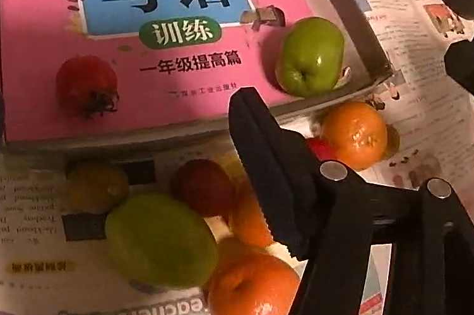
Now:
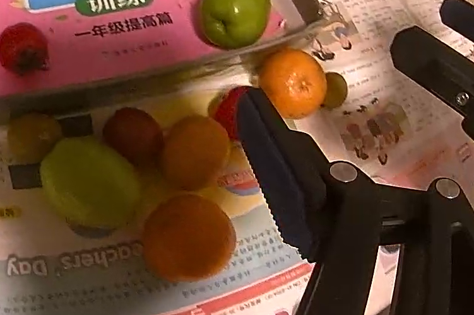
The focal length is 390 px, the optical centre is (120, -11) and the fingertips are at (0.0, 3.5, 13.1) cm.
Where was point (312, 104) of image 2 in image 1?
[374, 160]
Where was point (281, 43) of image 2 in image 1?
[354, 98]
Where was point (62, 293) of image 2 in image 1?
out of view
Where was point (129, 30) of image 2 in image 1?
[197, 68]
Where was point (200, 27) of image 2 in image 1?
[272, 72]
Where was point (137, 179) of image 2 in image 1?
[214, 241]
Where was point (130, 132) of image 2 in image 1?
[201, 186]
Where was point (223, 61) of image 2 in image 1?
[289, 108]
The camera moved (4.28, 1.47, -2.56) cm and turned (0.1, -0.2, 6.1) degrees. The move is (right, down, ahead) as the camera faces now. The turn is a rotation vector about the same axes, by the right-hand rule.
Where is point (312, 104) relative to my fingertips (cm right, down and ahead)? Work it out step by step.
Same point in image 1: (374, 160)
Lens distortion: too large to triangulate
Estimated depth ≈ 19.4 cm
Right of the camera ≈ 10.8 cm
Down from the camera ≈ 6.5 cm
Offset = (right, down, depth) − fingertips = (10.8, 6.5, 19.4) − (0.0, 3.5, 13.1) = (10.8, 3.0, 6.3) cm
Between the fingers? no
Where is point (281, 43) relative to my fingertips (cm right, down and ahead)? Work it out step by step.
Same point in image 1: (354, 98)
Lens distortion: too large to triangulate
Estimated depth ≈ 20.4 cm
Right of the camera ≈ 9.0 cm
Down from the camera ≈ 3.0 cm
Offset = (right, down, depth) − fingertips = (9.0, 3.0, 20.4) − (0.0, 3.5, 13.1) = (9.0, -0.5, 7.3) cm
Between the fingers? no
